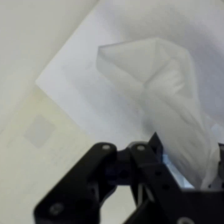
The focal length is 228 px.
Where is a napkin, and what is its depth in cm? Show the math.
Position in the image: (156, 84)
Edges: (128, 42), (220, 157)
Apparent span = √((220 − 128)² + (157 − 42)²) = 147 px
True span ≈ 8.9 cm
Distance = focal length × true span / apparent span = 228 × 8.9 / 147 = 13.8 cm
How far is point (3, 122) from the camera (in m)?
0.216
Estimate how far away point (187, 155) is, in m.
0.131
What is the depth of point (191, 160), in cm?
13.0
